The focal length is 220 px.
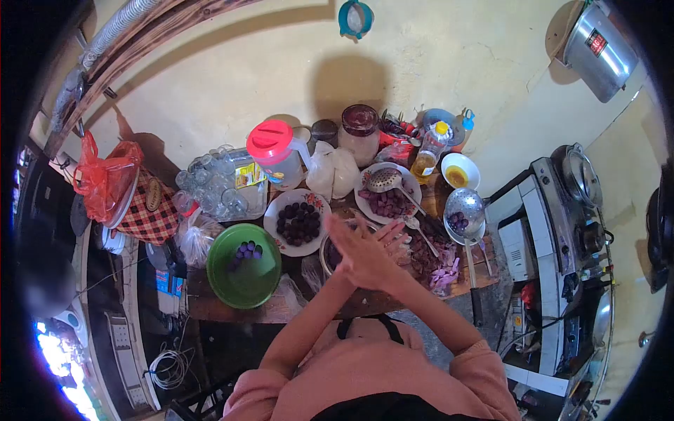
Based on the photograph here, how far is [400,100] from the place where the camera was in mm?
590

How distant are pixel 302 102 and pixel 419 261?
579 mm

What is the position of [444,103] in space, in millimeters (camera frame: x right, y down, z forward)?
(326, -359, 598)

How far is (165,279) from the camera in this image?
0.908m

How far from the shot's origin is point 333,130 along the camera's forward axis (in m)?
0.653

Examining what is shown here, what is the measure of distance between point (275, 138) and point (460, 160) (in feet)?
1.984

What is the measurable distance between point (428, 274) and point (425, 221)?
16.3cm

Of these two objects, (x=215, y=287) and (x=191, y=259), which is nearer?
(x=215, y=287)

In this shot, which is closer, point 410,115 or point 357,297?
point 357,297

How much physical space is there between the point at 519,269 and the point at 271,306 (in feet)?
5.469

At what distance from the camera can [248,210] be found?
67.1cm

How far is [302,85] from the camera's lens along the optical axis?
51.7cm

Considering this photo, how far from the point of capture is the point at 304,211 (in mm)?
669

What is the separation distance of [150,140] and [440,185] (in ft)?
4.879

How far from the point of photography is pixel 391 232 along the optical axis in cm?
43.2

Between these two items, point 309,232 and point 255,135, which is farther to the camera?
point 309,232

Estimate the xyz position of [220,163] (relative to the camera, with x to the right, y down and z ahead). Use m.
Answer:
(-0.465, -0.180, 0.693)

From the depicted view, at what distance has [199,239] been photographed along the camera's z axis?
55.4 cm

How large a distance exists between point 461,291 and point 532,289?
1204mm

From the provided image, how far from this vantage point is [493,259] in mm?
613

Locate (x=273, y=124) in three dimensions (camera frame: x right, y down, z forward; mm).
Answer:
(-189, -227, 507)
